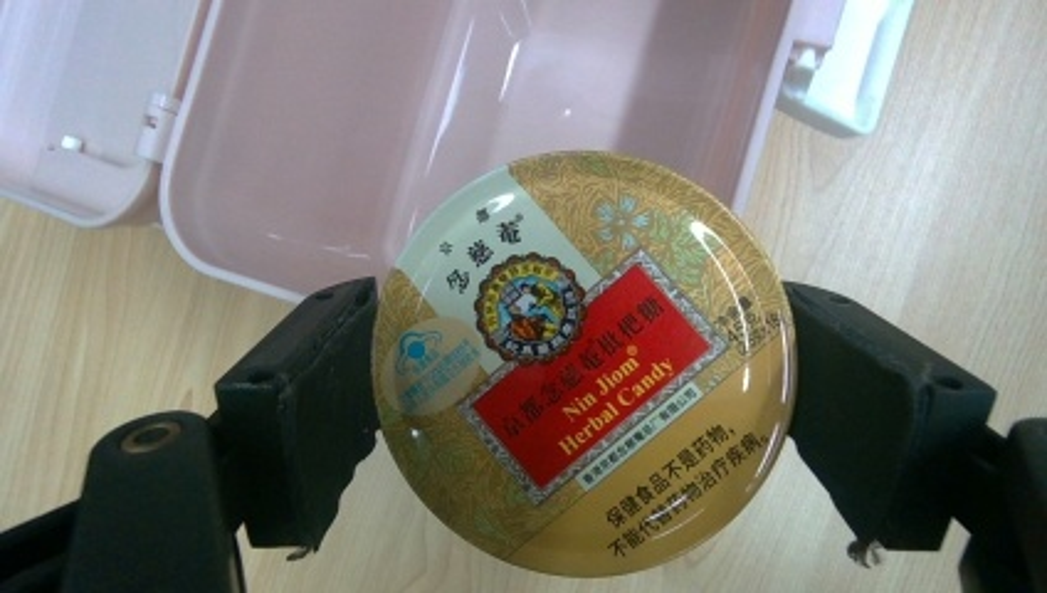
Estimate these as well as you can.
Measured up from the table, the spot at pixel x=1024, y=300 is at 0 mm.
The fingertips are 144 mm off the table.
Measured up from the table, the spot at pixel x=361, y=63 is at 57 mm.
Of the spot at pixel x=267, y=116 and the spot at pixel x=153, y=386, the spot at pixel x=267, y=116 is higher.
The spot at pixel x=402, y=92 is 23 mm above the table.
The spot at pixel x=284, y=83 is 96 mm above the table.
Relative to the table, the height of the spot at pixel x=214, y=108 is 122 mm.
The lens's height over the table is 257 mm.
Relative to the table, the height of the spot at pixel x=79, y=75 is 86 mm.
